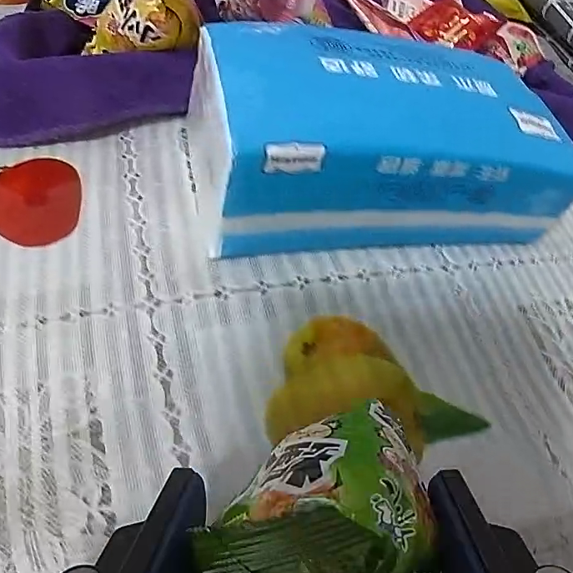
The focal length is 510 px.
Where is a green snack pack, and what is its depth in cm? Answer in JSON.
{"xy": [331, 536], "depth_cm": 8.5}
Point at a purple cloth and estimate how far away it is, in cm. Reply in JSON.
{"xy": [30, 88], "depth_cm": 17.2}
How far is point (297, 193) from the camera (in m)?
0.161
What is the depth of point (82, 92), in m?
0.180
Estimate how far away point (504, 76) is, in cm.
20.1
